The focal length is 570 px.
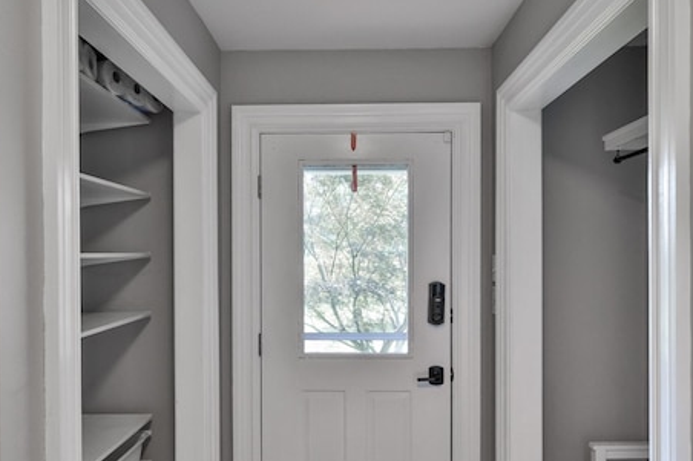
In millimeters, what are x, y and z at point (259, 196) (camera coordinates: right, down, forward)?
(-403, -155, 2661)

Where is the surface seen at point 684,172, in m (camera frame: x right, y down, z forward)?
(0.64, -0.11, 1.09)

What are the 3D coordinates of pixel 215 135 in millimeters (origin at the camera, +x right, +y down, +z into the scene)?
(-573, -413, 2511)

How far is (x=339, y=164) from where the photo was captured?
8.73 feet

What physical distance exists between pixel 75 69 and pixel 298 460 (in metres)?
2.01

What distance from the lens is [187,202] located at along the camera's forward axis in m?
2.36

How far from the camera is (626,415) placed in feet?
8.39

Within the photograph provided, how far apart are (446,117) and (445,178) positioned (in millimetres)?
278

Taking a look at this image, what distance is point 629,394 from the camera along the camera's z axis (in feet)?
8.41

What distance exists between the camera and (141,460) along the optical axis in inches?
101

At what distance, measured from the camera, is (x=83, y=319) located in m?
2.29

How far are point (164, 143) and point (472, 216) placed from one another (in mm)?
1454

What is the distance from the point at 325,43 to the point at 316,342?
1367mm

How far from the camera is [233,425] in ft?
8.48

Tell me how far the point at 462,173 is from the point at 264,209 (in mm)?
928

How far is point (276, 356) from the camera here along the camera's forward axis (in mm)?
2637

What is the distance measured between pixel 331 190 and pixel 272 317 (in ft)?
2.15

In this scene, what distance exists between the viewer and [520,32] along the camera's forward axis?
2242 mm
